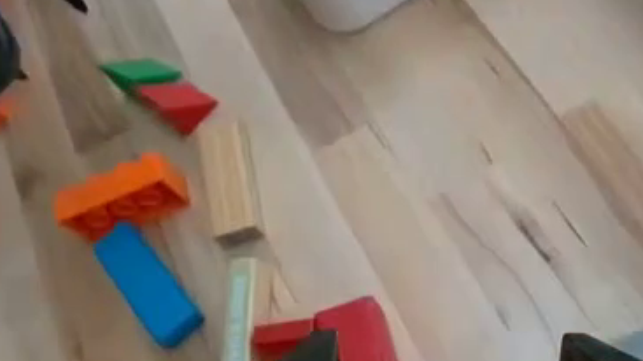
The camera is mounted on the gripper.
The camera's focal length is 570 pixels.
1. Which side of the green block at 132,72 is its near side to the gripper, left or right, as the camera sees it?
Right.
2. If the small red block at 181,104 were pushed farther away from the gripper in the camera view, which side of the gripper would it end up on, right or left?
Left.
